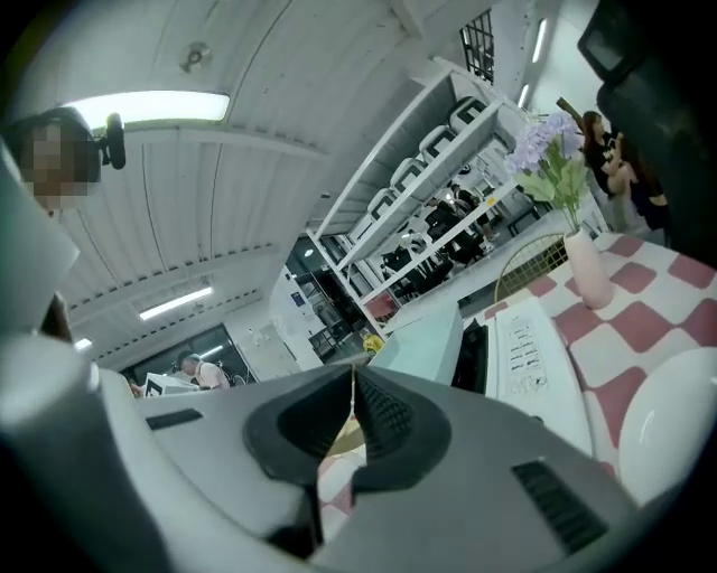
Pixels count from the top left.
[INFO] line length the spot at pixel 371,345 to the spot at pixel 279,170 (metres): 2.217
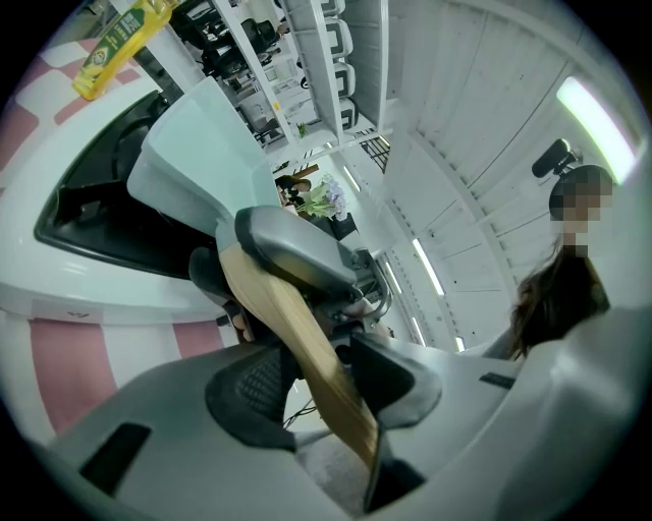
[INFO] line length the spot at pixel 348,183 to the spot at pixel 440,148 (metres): 3.321
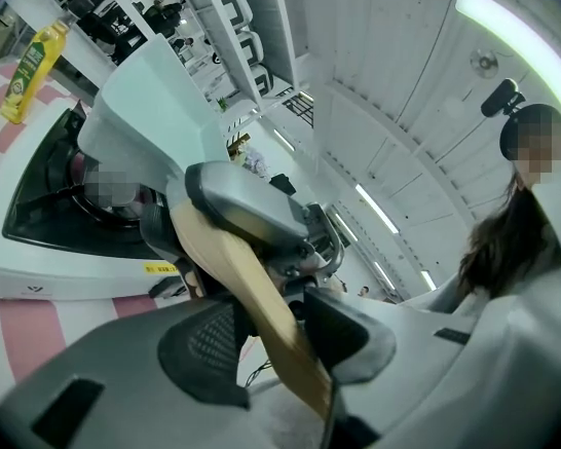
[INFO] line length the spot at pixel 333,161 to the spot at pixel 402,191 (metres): 1.857
